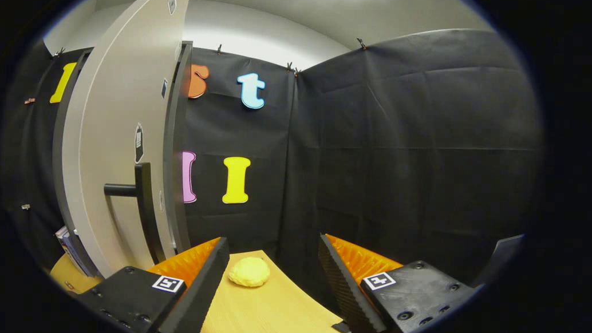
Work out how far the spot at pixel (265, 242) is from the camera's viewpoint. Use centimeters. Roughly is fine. 31 cm
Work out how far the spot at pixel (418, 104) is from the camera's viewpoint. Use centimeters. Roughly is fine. 16 cm
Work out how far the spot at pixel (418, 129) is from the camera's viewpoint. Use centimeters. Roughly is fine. 17 cm
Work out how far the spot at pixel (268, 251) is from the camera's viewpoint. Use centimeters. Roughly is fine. 32 cm
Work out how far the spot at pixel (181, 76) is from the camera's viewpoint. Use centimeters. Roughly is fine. 9 cm
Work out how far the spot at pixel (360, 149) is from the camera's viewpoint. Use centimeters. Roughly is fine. 22 cm
